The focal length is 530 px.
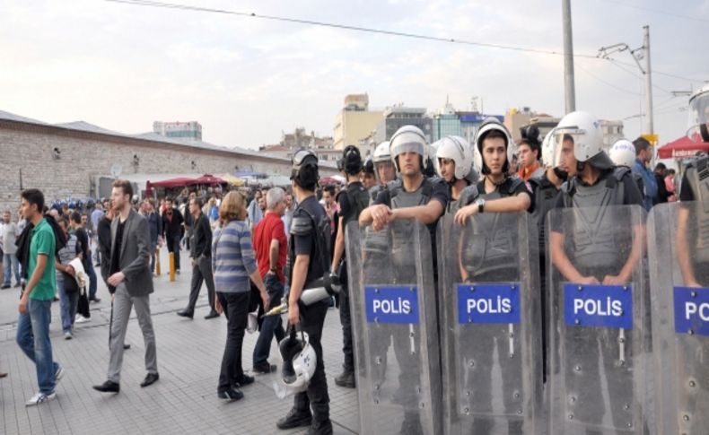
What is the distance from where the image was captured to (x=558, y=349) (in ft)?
9.27

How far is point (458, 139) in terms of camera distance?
4.55 meters

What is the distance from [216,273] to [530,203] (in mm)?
3088

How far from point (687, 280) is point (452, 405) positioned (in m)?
1.38

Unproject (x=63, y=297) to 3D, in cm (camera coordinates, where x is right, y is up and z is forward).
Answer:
(-408, -112, 743)

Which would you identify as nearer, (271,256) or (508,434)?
(508,434)

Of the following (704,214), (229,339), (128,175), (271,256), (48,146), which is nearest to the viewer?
(704,214)

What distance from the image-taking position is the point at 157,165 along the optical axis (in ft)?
141

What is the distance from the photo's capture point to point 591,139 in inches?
126

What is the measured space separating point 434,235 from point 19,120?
32.4 meters

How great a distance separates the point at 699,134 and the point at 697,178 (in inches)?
21.1

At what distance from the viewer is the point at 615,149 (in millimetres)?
6621

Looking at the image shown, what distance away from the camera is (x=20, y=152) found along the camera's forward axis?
1133 inches

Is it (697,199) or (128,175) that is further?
(128,175)

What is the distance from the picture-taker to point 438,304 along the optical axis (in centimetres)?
314

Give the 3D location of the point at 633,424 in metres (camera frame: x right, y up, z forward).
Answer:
(1.39, -1.03, 2.65)

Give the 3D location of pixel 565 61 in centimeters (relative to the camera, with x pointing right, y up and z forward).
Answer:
(379, 280, 952)

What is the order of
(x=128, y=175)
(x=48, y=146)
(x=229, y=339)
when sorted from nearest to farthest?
(x=229, y=339), (x=48, y=146), (x=128, y=175)

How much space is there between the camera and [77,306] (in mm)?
8391

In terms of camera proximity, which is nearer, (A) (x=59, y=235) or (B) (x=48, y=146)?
(A) (x=59, y=235)

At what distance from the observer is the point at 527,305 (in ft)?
9.32

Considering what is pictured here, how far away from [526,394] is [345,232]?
4.51 ft

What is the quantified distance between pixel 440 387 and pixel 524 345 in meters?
0.60
